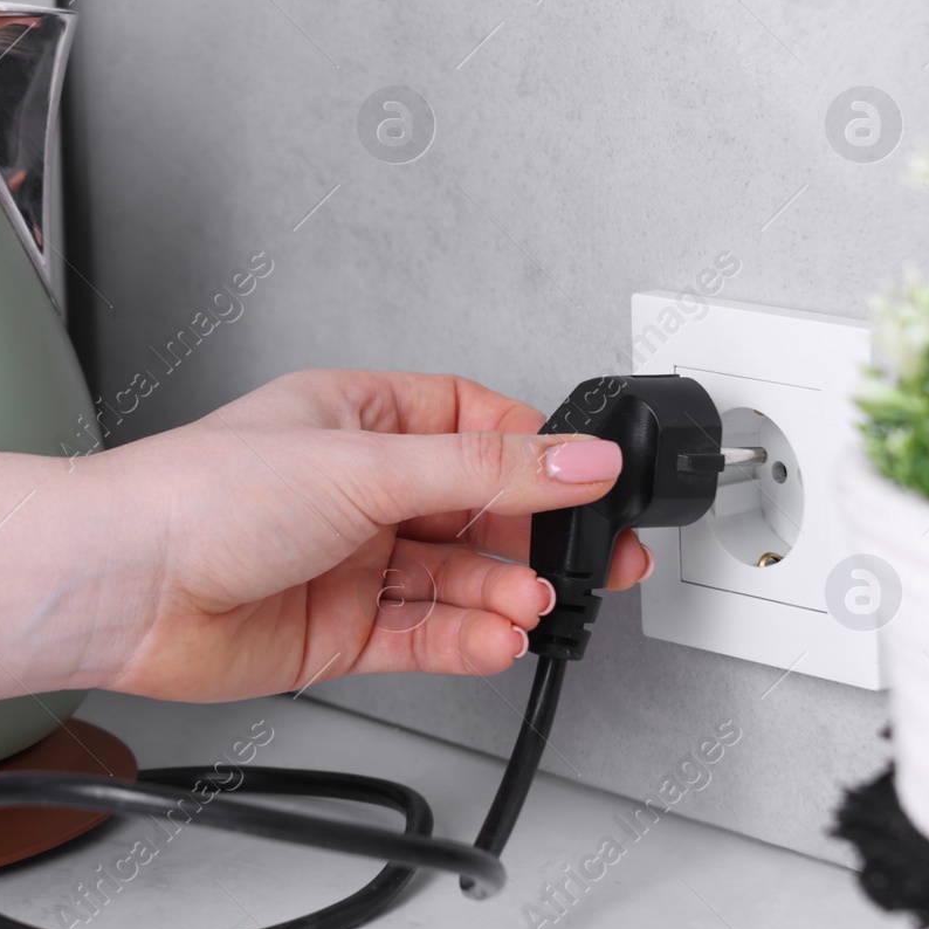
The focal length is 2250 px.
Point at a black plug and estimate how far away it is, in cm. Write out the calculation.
Pixel: (637, 500)
Opposite edges: (536, 653), (682, 380)
Size in the image = √((682 − 536)² + (653 − 380)²) = 310 px
True size ≈ 7.0 cm
Distance from the camera = focal length × true size / size in the image = 2250 × 7.0 / 310 = 50.8 cm
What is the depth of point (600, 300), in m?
0.558
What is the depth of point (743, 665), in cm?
54.0
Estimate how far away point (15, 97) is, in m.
0.583
